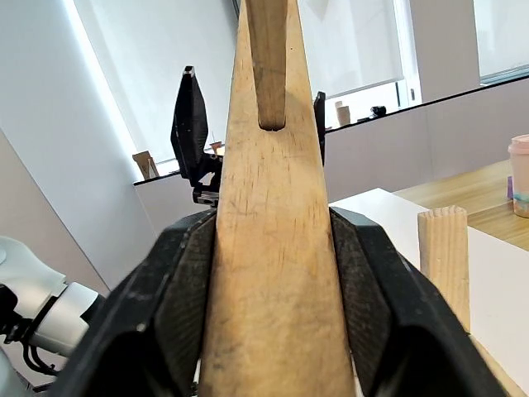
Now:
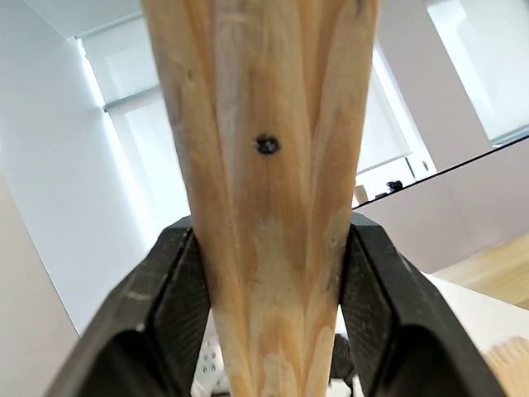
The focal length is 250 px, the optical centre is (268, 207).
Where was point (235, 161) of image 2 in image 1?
moved
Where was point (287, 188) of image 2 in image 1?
moved
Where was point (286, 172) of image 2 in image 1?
moved
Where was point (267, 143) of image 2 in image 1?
moved
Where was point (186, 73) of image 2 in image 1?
moved
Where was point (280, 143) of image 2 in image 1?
moved
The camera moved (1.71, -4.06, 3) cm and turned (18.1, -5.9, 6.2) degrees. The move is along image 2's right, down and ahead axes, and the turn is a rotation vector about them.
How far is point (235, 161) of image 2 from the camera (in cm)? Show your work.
In image 1: it moved, so can't triangulate
Depth: about 6.1 cm
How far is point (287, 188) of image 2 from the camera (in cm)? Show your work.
In image 1: it moved, so can't triangulate
Depth: about 6.2 cm
